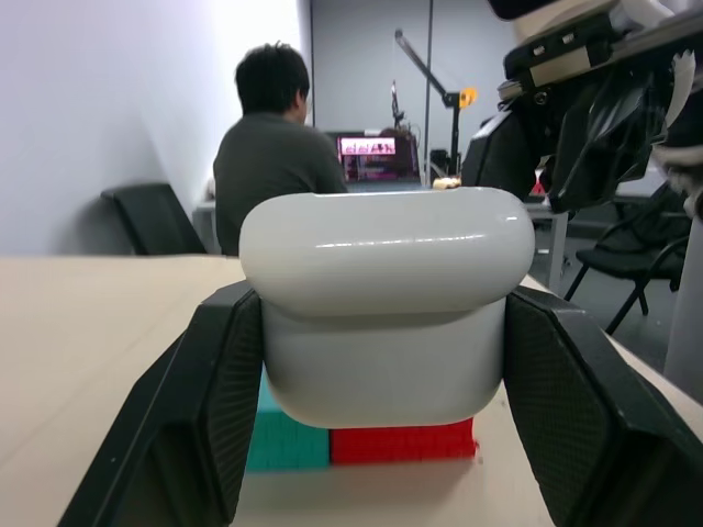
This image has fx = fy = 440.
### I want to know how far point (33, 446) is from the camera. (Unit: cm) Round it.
around 27 cm

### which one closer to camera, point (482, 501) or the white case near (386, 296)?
the white case near (386, 296)

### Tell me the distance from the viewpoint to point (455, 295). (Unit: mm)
around 77 mm

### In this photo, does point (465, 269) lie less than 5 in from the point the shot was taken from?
yes

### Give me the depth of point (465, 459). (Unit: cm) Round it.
around 25 cm

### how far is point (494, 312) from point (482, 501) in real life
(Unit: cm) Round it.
around 18 cm

